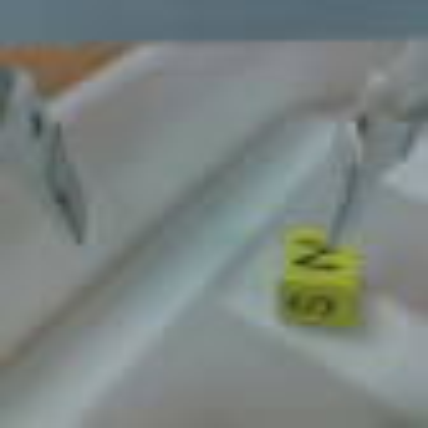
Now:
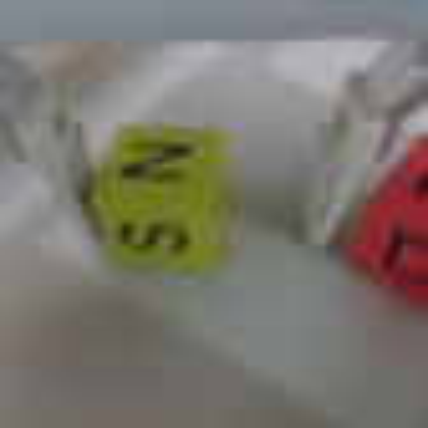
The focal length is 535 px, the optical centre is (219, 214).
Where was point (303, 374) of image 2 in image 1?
[415, 396]
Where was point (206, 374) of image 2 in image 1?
[352, 394]
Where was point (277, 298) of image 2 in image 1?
[391, 344]
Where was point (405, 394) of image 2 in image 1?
out of view
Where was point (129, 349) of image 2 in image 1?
[299, 377]
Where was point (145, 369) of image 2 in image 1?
[312, 390]
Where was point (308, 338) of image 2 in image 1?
[415, 372]
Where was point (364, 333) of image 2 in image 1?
out of view
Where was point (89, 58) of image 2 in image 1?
[231, 163]
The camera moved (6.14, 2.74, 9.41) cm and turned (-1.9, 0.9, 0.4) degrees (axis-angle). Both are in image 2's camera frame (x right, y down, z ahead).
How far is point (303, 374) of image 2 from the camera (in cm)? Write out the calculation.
In image 1: (415, 396)
Lens distortion: small
Corrected for the turn = (415, 396) rotated by (1.9, -0.9, -0.4) degrees = (405, 374)
Shift in x = 405 − 303 = 102 px
Pixels from centre = 405 − 219 = 186 px
Depth = (focal length × move right − pixels from centre × move ahead) / shift = (535 × 6.14 − 186 × 9.41) / 102 = (3284.9 − 1750.26) / 102 = 1534.64 / 102 = 15.0 cm
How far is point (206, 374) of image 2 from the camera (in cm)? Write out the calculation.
In image 1: (352, 394)
Lens distortion: small
Corrected for the turn = (352, 394) rotated by (1.9, -0.9, -0.4) degrees = (343, 373)
Shift in x = 343 − 206 = 137 px
Pixels from centre = 343 − 219 = 124 px
Depth = (focal length × move right − pixels from centre × move ahead) / shift = (535 × 6.14 − 124 × 9.41) / 137 = (3284.9 − 1166.84) / 137 = 2118.06 / 137 = 15.5 cm
